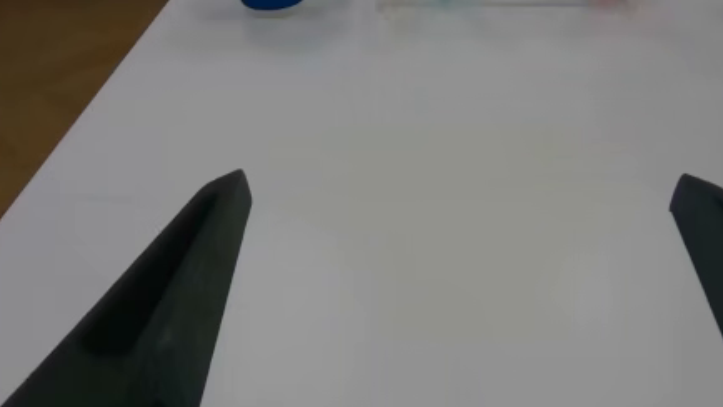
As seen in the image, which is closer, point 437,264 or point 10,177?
point 437,264

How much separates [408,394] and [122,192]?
0.213 metres

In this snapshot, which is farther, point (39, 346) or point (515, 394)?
point (39, 346)

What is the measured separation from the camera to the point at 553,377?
232 mm

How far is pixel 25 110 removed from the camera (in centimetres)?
171.8

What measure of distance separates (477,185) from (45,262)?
0.241 m

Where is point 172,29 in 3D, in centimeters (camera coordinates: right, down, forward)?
(-16.0, -14.9, 48.2)

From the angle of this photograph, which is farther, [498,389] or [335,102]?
[335,102]

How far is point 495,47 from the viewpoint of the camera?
0.433 metres

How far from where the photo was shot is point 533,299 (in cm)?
26.2

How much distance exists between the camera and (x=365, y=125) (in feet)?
1.214

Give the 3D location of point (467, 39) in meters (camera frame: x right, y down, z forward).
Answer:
(0.090, -0.138, 0.446)

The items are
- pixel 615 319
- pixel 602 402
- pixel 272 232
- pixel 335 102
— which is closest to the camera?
pixel 602 402

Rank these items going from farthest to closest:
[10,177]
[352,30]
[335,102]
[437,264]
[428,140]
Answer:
[10,177], [352,30], [335,102], [428,140], [437,264]

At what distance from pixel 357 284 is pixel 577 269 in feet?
0.379

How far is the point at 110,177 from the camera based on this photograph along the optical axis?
349 mm

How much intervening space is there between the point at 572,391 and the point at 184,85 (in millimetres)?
340

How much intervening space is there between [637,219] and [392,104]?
182 millimetres

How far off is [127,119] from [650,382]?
1.185ft

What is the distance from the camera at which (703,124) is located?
0.348 meters

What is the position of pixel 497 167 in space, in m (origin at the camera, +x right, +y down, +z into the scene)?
(0.086, -0.022, 0.332)

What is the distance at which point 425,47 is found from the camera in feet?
1.439

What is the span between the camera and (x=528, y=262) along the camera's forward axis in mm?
278
